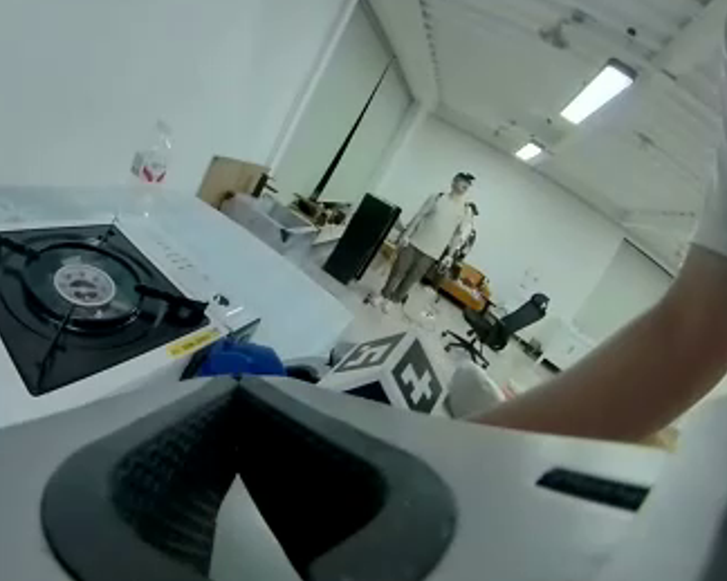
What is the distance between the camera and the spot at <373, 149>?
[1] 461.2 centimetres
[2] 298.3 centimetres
1
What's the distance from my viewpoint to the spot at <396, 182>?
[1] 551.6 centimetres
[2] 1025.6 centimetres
1
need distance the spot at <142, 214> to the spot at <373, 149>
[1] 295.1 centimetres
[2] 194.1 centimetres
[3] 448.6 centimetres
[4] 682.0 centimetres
3
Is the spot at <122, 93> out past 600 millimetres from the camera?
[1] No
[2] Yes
2
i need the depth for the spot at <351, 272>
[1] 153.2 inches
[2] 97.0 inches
1
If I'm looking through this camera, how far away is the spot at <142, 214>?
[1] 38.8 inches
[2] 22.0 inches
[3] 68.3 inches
2
